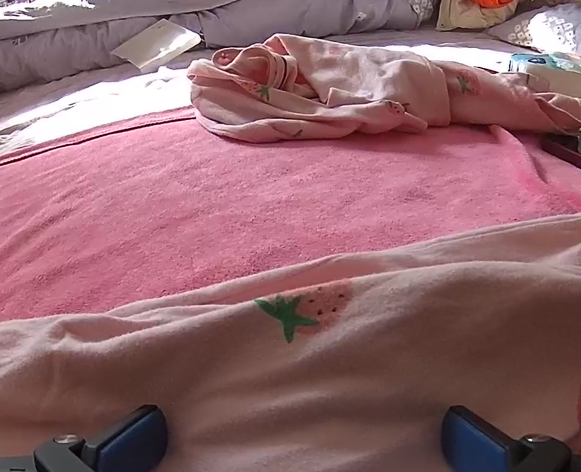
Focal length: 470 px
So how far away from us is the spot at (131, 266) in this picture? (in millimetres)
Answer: 244 mm
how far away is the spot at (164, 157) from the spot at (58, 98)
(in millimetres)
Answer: 466 mm
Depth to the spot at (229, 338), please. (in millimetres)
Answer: 155 mm
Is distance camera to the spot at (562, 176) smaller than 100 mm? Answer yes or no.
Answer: no
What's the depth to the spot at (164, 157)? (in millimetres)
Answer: 397 mm
